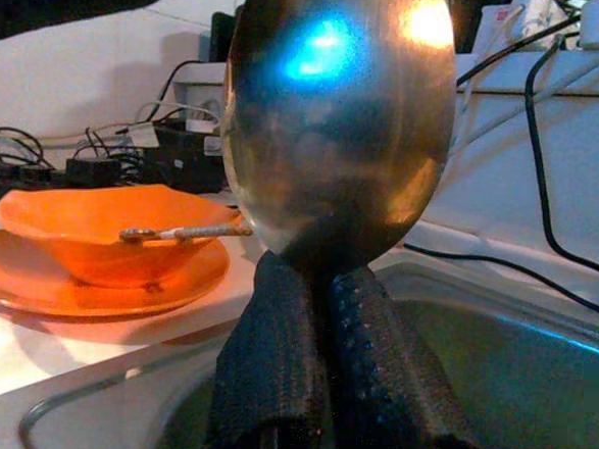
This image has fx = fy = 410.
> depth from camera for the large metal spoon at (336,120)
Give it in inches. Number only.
3.1
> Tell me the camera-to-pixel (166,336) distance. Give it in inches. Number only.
11.5
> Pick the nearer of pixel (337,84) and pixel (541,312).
pixel (337,84)
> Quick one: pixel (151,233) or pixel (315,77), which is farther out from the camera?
pixel (151,233)
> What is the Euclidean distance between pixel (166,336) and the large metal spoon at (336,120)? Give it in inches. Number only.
10.0
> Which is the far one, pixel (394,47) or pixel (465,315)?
pixel (465,315)
